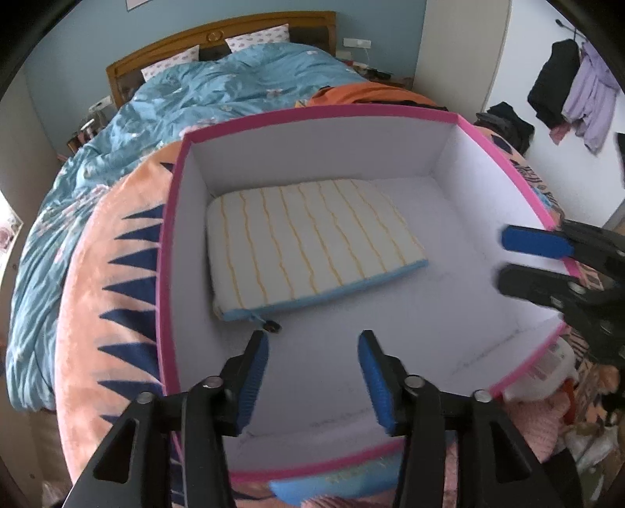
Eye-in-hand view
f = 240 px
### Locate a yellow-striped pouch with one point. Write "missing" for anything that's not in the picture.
(308, 242)

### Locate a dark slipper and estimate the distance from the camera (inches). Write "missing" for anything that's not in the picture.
missing

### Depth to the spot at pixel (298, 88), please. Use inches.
26.9 inches

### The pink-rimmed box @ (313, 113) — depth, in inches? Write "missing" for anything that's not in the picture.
6.7 inches

